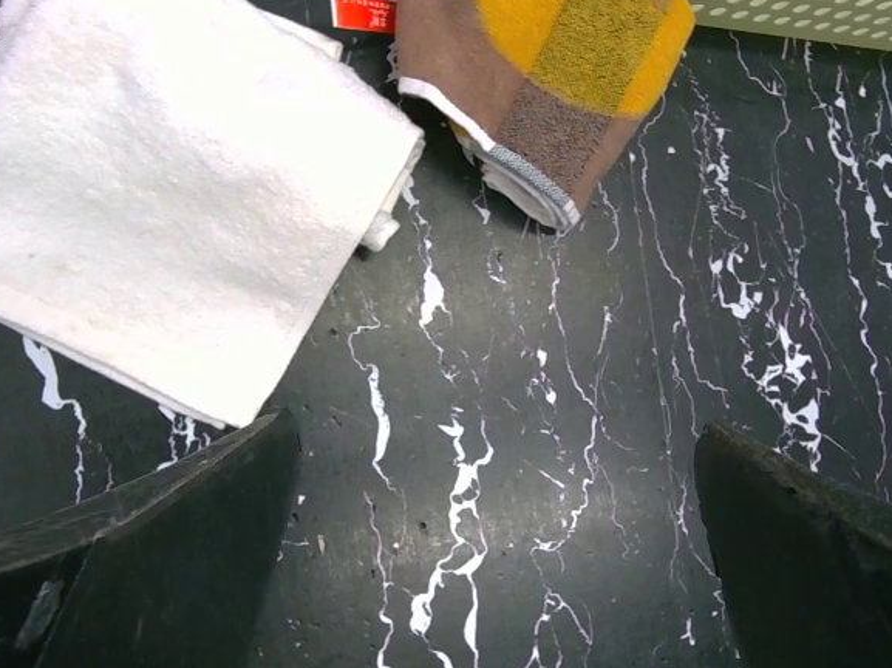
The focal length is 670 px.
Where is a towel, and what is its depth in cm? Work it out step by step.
Position in the image: (169, 180)
Edge pixels: (72, 357), (248, 3)
Size in pixels = √((248 − 72)² + (357 − 3)²) = 395 px
Physical size ≈ 17.6 cm
Depth = focal length × physical size ÷ size in pixels = 670 × 17.6 ÷ 395 = 29.9 cm
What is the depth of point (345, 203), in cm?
29.3
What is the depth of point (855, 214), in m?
0.43
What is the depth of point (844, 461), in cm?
42.5
